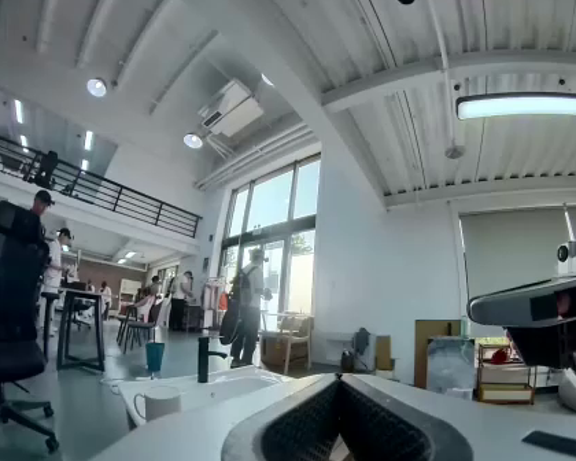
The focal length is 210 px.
What depth would a depth sensor at the camera report for the spot at column 439, row 225? Round it. Tell me briefly.
I'd estimate 2.4 meters.
Can you tell if the spot at column 484, row 279 is more than 3.6 meters away from the camera?
No
Which one is more distant from the lens: the spot at column 191, row 405 or the spot at column 226, row 202? Tell me briefly.
The spot at column 226, row 202 sits farther back.
Of the spot at column 266, row 334 and the spot at column 195, row 261, which one is farther from the camera? Tell me briefly.
That's the spot at column 195, row 261.
what depth is the spot at column 447, row 308 at
Round it. Tell me briefly.
About 1.9 meters from the camera.
Compute the norm of the vector from the spot at column 447, row 308 to the spot at column 484, row 279. Round it. Tell me briefly.
It comes to 0.7 meters.
